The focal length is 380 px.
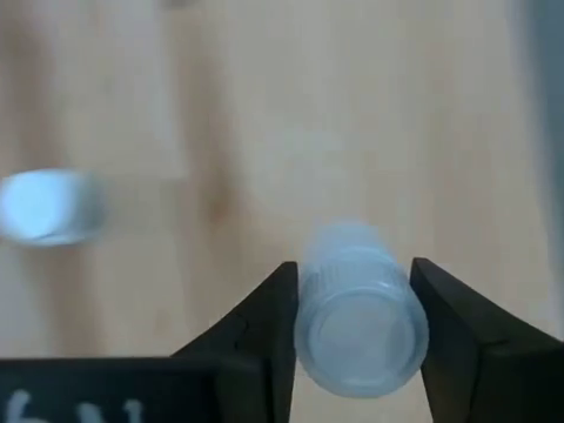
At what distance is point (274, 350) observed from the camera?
72mm

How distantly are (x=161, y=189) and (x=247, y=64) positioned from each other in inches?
5.36

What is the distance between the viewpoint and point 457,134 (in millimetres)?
229

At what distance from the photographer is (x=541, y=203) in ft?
0.778

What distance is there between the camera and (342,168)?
273mm

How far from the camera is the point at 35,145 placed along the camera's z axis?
1.035 feet

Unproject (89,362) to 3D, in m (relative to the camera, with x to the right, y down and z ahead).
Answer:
(-0.018, 0.014, 0.037)

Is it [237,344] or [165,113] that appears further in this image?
[165,113]

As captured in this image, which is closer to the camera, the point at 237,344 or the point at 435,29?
the point at 237,344

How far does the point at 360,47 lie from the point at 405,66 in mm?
59

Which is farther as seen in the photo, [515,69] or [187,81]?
[187,81]

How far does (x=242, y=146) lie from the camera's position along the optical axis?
13.64 inches

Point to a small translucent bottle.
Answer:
(361, 327)

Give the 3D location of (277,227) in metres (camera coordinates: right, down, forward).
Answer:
(-0.003, 0.015, 0.351)

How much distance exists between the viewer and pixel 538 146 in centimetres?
23.9

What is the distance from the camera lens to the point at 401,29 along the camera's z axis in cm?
23.1

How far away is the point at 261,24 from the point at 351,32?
0.331 feet

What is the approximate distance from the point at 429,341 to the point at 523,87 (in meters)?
0.230
